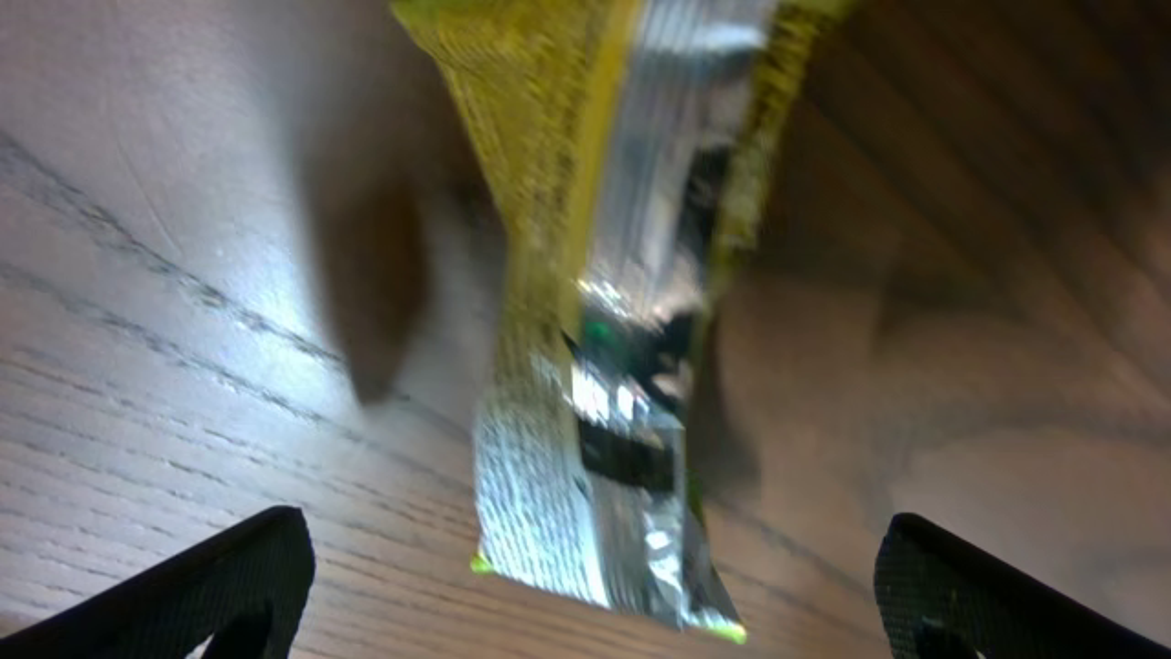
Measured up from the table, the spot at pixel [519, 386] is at 3 cm.
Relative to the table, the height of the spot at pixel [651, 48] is 3 cm.
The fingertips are 3 cm off the table.
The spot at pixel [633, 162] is 4 cm above the table.
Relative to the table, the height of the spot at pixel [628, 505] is 4 cm.
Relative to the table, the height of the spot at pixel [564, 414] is 4 cm.
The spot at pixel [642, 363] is 4 cm above the table.
